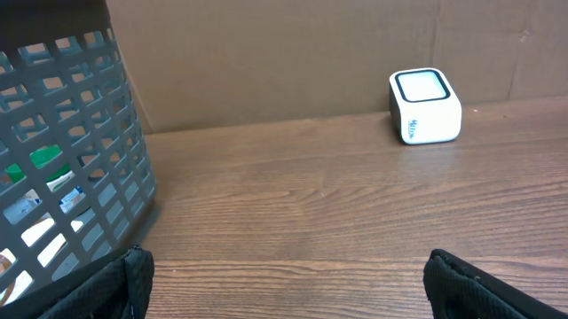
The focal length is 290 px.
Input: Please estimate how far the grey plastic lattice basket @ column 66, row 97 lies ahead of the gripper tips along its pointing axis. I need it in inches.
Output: 7
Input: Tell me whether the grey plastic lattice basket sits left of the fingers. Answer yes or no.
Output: yes
